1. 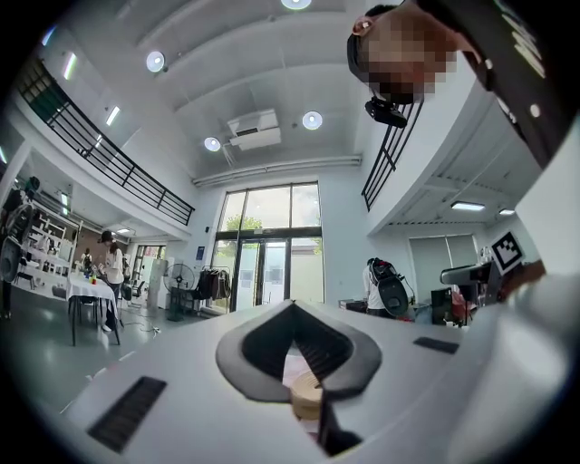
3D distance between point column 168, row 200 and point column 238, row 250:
3.0 m
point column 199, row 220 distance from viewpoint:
4.4 m
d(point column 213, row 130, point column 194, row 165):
1.7 m
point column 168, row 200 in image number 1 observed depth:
3.6 m
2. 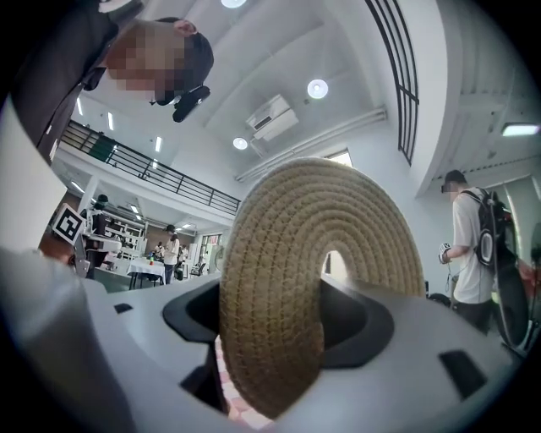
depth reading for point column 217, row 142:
5.2 m
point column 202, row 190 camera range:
4.6 m
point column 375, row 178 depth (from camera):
2.4 m
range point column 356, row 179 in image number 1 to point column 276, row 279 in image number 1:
3.7 m
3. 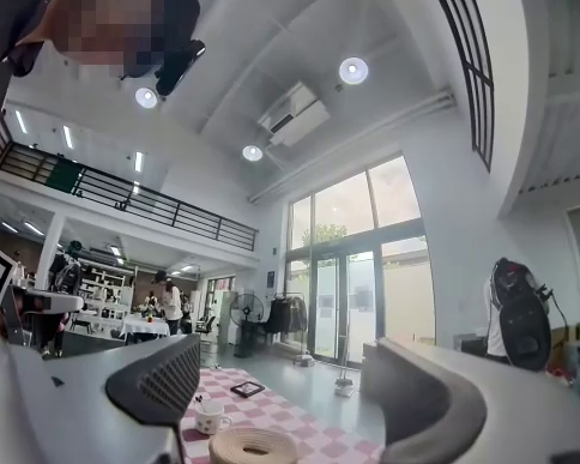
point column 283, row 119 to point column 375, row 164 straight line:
2.3 m
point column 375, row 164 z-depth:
3.9 m
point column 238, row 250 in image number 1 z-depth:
4.0 m
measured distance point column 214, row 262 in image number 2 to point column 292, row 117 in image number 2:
6.2 m
